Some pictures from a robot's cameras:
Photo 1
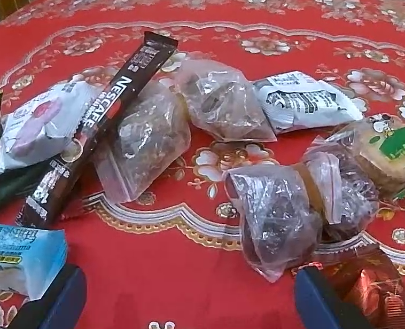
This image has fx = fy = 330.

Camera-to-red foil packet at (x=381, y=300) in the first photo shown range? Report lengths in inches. Approximately 3.8 in
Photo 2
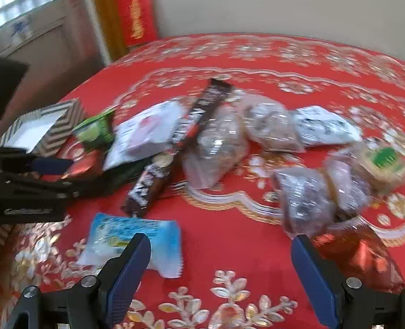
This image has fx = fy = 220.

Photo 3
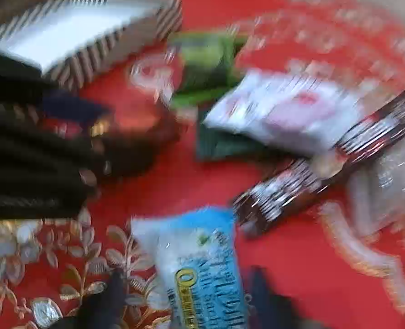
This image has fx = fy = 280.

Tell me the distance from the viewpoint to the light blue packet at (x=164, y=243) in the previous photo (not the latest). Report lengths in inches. Approximately 5.5 in
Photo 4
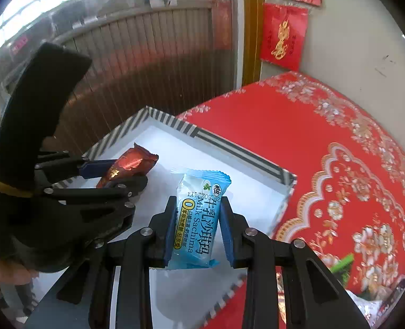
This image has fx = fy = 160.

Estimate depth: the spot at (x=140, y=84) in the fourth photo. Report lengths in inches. Approximately 15.2 in
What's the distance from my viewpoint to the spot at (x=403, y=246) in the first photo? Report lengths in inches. Approximately 6.0 in
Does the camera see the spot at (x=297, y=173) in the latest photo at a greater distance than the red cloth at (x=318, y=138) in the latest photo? No
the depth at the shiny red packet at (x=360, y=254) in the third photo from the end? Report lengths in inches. Approximately 3.5 in
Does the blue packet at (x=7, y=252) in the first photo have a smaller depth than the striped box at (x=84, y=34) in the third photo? Yes
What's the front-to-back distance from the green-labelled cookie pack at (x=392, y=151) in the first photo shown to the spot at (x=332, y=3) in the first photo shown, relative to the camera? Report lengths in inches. Approximately 9.5 in
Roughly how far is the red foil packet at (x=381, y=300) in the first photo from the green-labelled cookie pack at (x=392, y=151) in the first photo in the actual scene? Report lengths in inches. Approximately 4.1 in
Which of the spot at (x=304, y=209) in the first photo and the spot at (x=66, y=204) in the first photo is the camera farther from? The spot at (x=66, y=204) in the first photo
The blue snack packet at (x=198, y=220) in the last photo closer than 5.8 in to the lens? Yes
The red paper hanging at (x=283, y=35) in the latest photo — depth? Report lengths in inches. Approximately 15.2 in
